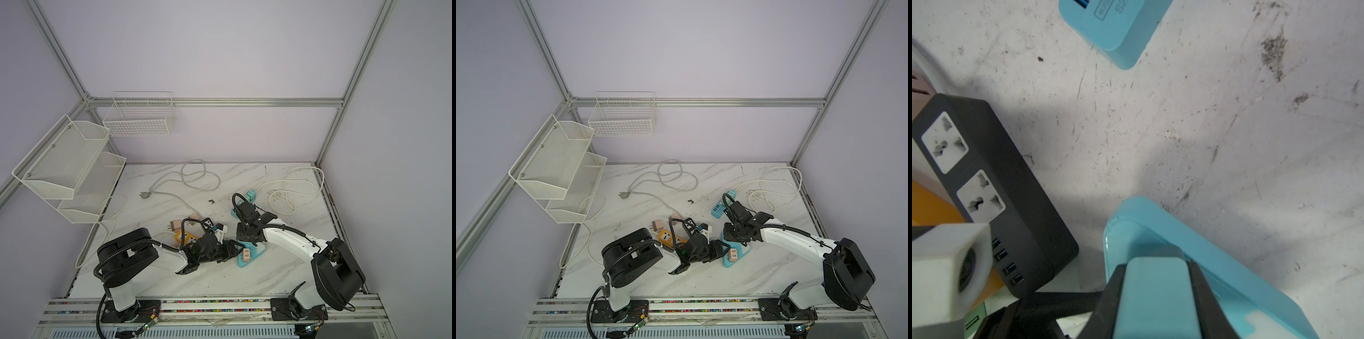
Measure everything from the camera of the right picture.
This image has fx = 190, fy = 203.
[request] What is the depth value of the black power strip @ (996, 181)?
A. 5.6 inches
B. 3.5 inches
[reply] A.
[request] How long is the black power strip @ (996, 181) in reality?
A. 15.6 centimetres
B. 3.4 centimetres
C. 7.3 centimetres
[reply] A.
